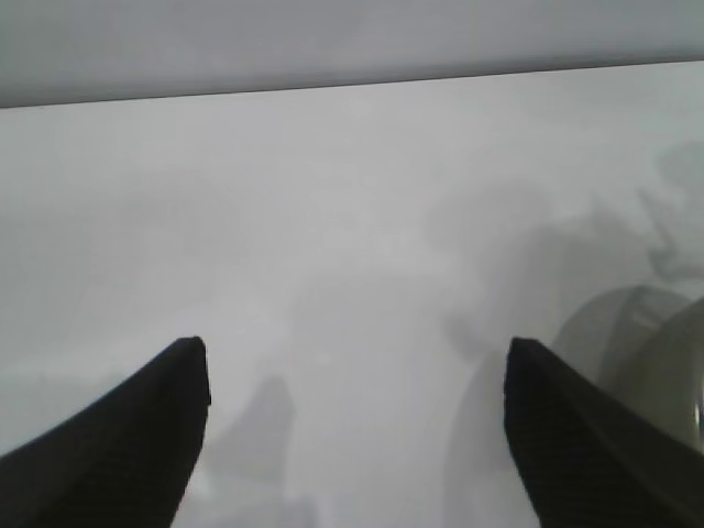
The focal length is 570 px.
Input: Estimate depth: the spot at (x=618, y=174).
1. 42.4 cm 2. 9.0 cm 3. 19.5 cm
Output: 1.
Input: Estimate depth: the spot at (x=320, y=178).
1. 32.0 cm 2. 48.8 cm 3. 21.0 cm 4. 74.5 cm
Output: 1.
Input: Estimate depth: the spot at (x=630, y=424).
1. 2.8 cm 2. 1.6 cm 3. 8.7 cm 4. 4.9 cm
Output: 3.
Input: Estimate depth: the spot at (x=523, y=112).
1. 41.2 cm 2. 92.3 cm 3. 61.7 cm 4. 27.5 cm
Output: 1.
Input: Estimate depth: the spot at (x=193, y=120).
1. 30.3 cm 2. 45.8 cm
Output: 1.
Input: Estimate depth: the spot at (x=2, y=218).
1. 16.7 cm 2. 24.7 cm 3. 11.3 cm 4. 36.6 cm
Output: 2.
